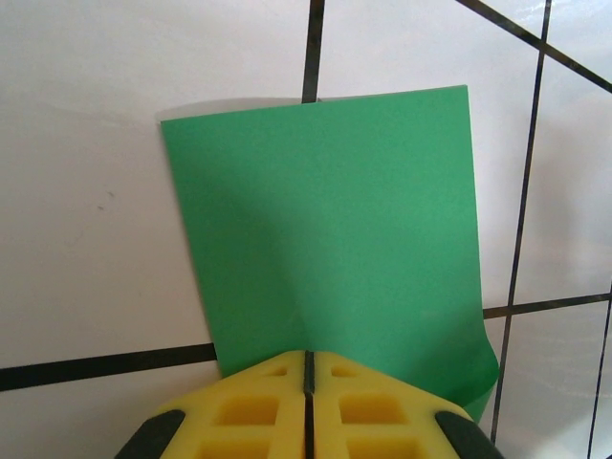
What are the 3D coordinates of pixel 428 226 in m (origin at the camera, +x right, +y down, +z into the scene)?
(0.038, -0.002, 0.114)

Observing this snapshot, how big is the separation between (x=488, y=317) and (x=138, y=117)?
0.131 metres

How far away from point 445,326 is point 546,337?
74mm

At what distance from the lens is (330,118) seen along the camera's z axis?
91 mm

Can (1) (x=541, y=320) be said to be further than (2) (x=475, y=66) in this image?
Yes

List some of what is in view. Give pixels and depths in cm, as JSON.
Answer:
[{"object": "sheet", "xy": [325, 209], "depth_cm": 9.3}]

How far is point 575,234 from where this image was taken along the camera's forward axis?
0.169 m

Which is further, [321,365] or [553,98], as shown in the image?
[553,98]

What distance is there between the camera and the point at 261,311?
0.285ft

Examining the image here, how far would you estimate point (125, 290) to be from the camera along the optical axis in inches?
2.79

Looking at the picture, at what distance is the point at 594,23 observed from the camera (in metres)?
0.158

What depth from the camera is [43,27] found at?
6.0 centimetres

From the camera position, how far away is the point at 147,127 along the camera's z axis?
0.070 m

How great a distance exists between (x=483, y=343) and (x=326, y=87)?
0.352 feet

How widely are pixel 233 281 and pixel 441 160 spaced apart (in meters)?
0.073

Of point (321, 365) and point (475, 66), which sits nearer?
point (321, 365)

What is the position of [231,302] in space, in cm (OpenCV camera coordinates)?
(-1.6, 1.5, 8.3)

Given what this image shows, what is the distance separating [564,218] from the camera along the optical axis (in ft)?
0.533
